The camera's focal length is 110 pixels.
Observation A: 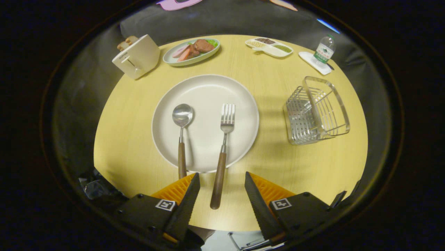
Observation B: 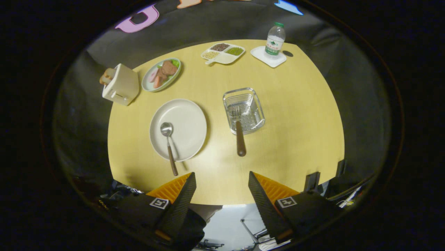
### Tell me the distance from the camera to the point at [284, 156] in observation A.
Around 7.4 in.

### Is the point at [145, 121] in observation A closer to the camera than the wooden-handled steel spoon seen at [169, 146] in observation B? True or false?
True.

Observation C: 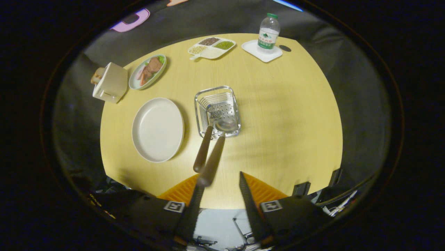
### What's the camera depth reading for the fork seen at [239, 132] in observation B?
Around 8.0 in.

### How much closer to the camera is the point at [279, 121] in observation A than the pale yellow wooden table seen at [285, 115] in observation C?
2.8 in.

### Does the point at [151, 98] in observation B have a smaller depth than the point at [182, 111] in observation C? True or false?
False.

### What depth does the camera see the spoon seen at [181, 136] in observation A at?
Around 7.8 in.

